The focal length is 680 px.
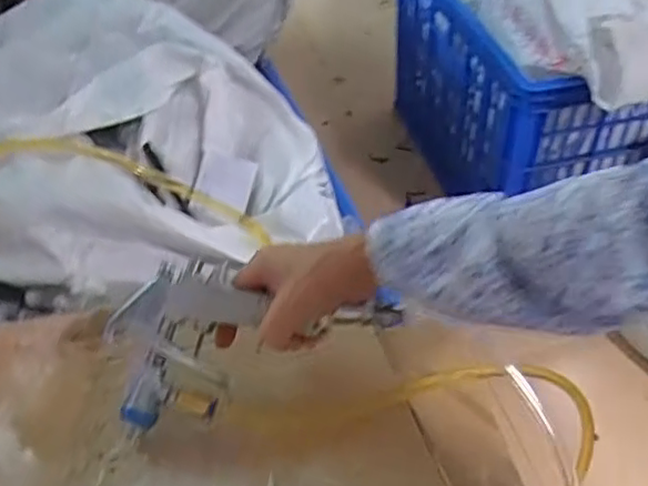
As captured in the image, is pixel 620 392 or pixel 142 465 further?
pixel 620 392

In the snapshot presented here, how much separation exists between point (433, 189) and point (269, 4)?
0.756m

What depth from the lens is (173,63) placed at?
773 millimetres

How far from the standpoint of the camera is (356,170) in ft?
5.775

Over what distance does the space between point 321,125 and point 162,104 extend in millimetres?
1224

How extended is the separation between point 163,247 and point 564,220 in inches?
16.22

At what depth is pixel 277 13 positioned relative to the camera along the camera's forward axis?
1.231 meters

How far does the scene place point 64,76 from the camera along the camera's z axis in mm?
786

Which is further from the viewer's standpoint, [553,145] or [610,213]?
[553,145]

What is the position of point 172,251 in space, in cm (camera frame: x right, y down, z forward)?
(-15.3, 0.8, 68.6)

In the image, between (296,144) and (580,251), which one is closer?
(580,251)

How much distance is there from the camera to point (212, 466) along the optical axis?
0.477 meters

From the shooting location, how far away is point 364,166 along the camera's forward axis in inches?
69.68

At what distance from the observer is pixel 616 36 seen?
1.129 m

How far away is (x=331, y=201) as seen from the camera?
79.1cm

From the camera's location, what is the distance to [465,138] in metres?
1.424

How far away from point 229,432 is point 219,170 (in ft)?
1.256

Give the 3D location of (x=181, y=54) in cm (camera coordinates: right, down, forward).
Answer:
(-16.3, -21.5, 77.5)

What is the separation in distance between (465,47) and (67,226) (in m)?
1.050

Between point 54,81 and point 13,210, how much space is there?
204mm

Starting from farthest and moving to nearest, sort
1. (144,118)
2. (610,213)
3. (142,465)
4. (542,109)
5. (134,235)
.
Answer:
(542,109) > (144,118) > (134,235) > (142,465) > (610,213)

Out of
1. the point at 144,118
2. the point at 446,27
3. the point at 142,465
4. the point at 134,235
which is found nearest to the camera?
the point at 142,465

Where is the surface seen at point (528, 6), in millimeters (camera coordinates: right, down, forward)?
(354, -409, 1173)
